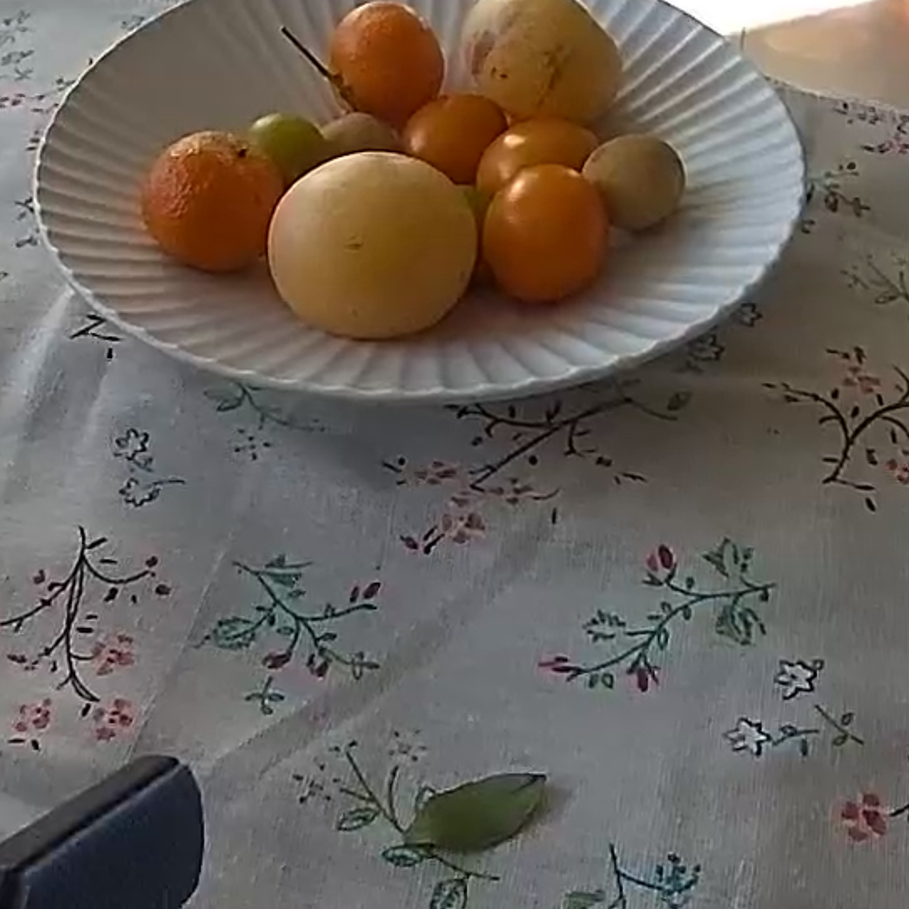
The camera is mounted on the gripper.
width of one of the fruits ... 5 cm
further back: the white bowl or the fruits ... the white bowl
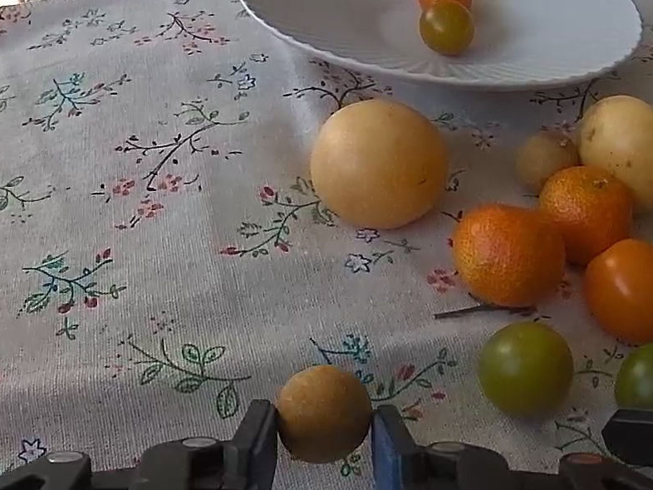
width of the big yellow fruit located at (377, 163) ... 5 cm
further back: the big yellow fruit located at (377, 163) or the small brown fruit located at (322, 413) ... the big yellow fruit
